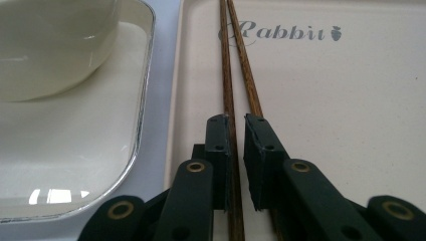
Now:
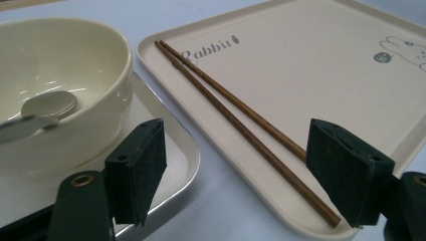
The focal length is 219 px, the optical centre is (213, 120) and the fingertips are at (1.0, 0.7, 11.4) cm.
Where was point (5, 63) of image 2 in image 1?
out of view
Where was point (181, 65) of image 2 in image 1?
[227, 38]
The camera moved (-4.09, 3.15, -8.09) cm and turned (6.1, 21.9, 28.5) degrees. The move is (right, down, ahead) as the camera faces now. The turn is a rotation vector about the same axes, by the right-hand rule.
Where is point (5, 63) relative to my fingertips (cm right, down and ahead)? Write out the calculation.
Match in image 1: out of view, so can't triangulate
Depth: about 15.6 cm
Right of the camera: about -15.0 cm
Down from the camera: about -4.1 cm
Offset = (right, down, depth) - fingertips = (-15.0, -4.1, 15.6) - (1.0, 0.7, 11.4) = (-16.0, -4.8, 4.2) cm
Between the fingers? no
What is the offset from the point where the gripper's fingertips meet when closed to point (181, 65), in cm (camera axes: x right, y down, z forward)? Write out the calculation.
Match in image 1: (227, 38)
Lens distortion: small
Corrected for the turn = (227, 38) rotated by (-6.1, -21.9, -28.5) degrees = (107, 82)
Parallax in x = 107 - 181 = -74 px
Pixels from centre = 107 - 213 = -106 px
Depth = (focal length * move right - pixels from centre * move ahead) / parallax = (219 * (-4.09) - (-106) * (-8.09)) / (-74) = (-895.71 - 857.54) / (-74) = -1753.25 / (-74) = 23.7 cm
Right of the camera = (x - centre x) * depth / focal length = (181 - 213) * 23.7 / 219 = -3.5 cm
Down from the camera = (y - centre y) * depth / focal length = (65 - 120) * 23.7 / 219 = -6.0 cm
Offset = (right, down, depth) - fingertips = (-3.5, -6.0, 23.7) - (1.0, 0.7, 11.4) = (-4.5, -6.7, 12.3) cm
Between the fingers? no
